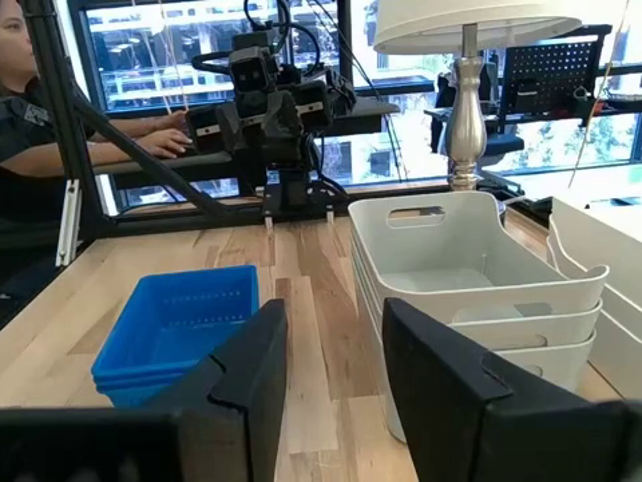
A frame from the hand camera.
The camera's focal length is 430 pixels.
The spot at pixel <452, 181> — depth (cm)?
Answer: Close to 68.2 cm.
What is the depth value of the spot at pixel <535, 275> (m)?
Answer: Approximately 0.350 m.
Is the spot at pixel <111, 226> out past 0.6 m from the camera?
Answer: yes
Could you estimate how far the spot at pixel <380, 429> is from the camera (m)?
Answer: Maybe 0.320 m.
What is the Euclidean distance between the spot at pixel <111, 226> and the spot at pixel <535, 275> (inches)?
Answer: Just about 26.3 in.
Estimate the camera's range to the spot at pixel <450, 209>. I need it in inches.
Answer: Around 17.3 in.
